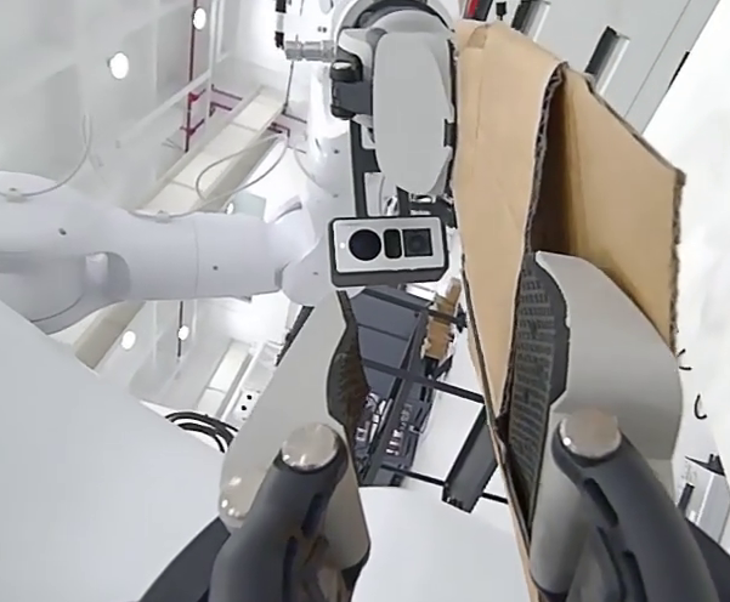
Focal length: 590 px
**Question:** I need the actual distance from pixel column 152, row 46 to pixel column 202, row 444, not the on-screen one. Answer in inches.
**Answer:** Roughly 274.4 in.

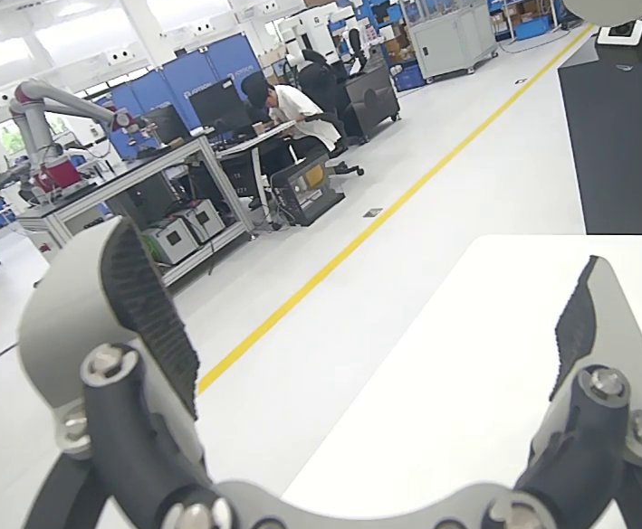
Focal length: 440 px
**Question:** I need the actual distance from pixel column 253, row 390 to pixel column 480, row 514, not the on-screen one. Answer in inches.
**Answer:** Roughly 79.0 in.

